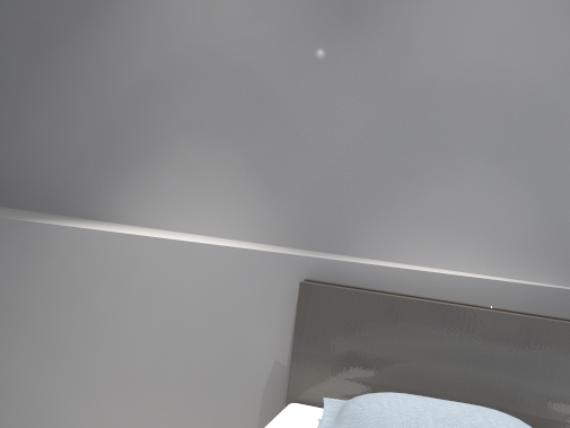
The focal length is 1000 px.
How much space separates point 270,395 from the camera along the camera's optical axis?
3540 mm

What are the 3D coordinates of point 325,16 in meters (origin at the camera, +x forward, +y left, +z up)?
(3.53, -0.14, 0.69)

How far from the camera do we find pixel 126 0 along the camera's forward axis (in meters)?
3.73

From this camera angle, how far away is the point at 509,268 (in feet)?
11.3

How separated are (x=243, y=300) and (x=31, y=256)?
81 cm

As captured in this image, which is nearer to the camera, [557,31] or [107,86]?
[557,31]

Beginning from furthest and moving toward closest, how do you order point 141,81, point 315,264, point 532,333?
point 141,81, point 315,264, point 532,333

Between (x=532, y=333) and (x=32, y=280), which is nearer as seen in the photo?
(x=532, y=333)

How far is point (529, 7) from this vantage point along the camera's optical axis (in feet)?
11.0

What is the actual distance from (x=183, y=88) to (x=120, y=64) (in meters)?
0.28

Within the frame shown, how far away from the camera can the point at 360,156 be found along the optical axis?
354cm

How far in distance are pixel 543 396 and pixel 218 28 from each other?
66.0 inches

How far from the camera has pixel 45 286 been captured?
3637mm

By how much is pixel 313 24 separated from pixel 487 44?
1.95ft

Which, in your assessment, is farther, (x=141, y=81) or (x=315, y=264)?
(x=141, y=81)

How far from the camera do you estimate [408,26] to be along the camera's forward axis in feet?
11.4

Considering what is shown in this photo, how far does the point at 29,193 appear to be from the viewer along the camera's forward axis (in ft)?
12.8

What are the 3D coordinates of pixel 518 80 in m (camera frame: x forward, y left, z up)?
(3.38, -0.76, 0.44)

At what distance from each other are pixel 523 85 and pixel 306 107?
730 mm

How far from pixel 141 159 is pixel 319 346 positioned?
3.27 ft

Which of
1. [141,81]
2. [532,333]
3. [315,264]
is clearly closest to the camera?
[532,333]

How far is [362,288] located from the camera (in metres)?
3.41

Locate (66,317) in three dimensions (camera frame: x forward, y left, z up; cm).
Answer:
(363, 81, -38)
